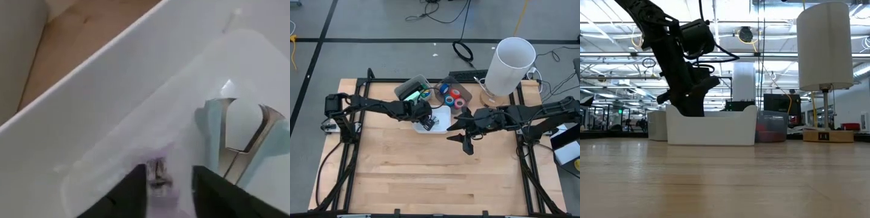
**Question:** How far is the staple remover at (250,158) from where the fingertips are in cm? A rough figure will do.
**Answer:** 5 centimeters

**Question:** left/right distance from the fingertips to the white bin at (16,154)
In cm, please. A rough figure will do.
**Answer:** 6 centimeters left

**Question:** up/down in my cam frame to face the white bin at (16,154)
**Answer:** up

